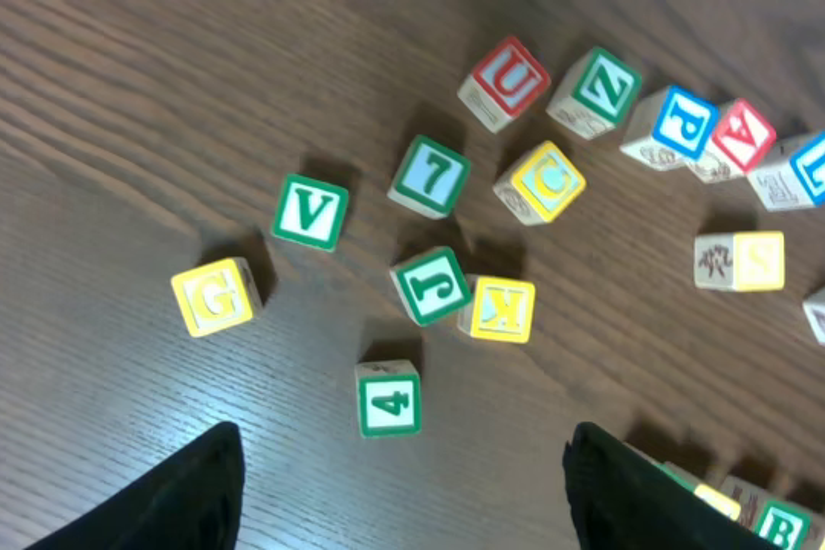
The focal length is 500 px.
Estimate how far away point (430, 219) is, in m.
0.270
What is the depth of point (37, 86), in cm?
24.3
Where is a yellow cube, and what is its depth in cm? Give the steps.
Pixel: (216, 291)
Edge pixels: (181, 308), (252, 284)
Apparent span = √((252 - 181)² + (308 - 284)²) = 75 px
Real span ≈ 3.3 cm
Distance = focal length × real span / apparent span = 500 × 3.3 / 75 = 22.0 cm
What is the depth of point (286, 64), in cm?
25.8
